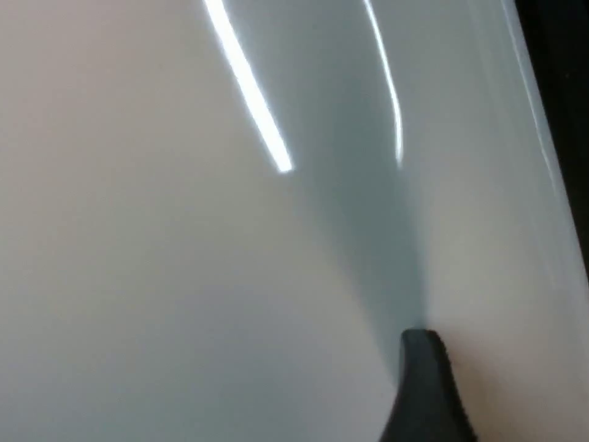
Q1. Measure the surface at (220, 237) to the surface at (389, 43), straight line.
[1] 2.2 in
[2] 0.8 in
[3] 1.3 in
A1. [1]

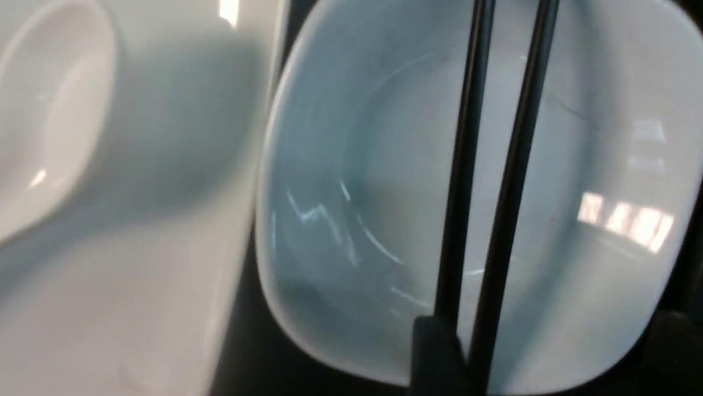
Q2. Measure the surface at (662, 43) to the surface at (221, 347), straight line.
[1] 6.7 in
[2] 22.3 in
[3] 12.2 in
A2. [1]

